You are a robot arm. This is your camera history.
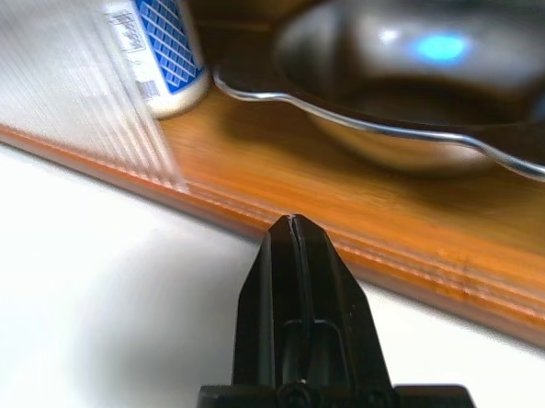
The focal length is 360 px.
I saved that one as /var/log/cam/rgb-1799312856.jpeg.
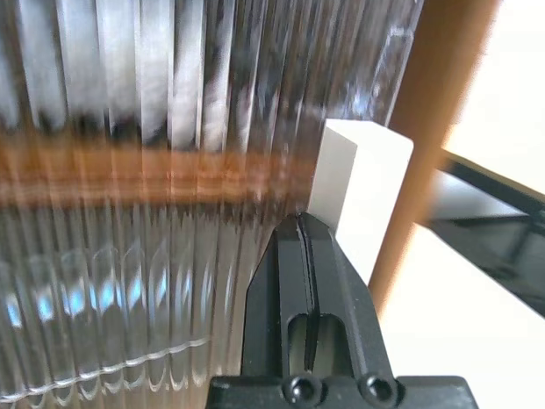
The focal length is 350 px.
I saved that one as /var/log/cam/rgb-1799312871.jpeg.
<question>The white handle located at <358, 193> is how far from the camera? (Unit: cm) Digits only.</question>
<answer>9.5</answer>
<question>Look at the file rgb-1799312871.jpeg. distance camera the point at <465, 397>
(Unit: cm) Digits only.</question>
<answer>6.9</answer>
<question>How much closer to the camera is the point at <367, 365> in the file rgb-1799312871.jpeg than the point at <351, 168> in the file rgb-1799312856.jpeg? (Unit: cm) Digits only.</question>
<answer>8.3</answer>
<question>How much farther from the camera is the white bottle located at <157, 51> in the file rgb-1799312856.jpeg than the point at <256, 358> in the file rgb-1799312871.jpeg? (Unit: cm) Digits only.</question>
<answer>11.5</answer>
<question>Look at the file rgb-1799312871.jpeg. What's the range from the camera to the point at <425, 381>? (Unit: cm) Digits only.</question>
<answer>6.9</answer>
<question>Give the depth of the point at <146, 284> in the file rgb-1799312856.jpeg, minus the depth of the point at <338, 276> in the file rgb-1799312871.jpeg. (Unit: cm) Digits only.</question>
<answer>7.7</answer>
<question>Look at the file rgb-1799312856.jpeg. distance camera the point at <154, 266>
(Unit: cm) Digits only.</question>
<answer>16.0</answer>
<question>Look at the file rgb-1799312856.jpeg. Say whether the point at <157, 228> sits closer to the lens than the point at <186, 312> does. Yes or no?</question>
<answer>No.</answer>
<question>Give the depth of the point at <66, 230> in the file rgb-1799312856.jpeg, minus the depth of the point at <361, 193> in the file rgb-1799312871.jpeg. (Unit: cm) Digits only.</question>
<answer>8.4</answer>
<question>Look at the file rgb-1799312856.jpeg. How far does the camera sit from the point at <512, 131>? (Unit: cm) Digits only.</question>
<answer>10.5</answer>
